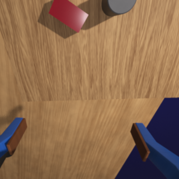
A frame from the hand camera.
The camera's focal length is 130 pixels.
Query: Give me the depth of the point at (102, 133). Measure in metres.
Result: 0.417 m.
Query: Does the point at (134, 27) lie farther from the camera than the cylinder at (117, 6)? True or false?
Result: True.
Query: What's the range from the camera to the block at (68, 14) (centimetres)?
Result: 22.2 cm.
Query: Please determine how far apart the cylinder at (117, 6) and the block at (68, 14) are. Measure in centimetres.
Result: 8.4 cm.
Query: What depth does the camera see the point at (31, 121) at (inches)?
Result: 15.1 in.
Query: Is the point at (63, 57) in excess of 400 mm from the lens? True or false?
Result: False.
